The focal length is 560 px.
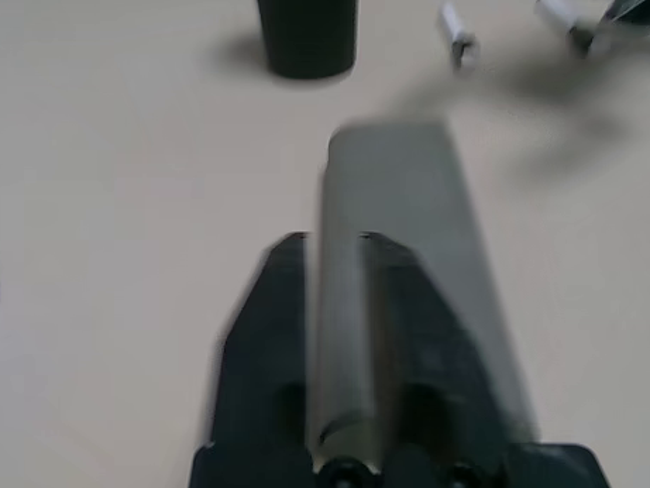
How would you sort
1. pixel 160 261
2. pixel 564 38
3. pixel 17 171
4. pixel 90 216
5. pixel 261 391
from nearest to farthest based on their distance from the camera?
1. pixel 261 391
2. pixel 160 261
3. pixel 90 216
4. pixel 17 171
5. pixel 564 38

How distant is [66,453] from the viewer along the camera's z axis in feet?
0.555

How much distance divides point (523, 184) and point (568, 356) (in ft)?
0.318

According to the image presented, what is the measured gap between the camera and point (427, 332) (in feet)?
0.286

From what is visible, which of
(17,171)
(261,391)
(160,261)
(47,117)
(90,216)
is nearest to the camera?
(261,391)

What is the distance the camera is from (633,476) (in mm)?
157

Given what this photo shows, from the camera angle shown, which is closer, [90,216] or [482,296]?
[482,296]

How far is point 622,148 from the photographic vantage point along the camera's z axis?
27.5 cm

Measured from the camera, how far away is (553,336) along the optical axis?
19.3 centimetres

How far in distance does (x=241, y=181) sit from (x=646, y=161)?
0.192m

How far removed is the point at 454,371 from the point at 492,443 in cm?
1.2

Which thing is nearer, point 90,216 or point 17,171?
point 90,216

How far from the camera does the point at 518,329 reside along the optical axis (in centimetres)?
19.6

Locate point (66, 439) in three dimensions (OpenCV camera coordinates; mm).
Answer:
(-81, 61, 173)

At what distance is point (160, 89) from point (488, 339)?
290 mm

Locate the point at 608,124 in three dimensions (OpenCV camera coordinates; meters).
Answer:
(0.147, -0.062, 0.293)

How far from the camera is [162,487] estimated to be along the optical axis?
16.0cm

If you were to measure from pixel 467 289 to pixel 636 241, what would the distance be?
0.102m

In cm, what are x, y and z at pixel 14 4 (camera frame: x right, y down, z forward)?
(-31.6, -24.4, 53.7)

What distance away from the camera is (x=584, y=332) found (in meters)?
0.194

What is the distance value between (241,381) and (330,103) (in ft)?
0.900

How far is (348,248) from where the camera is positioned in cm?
17.9
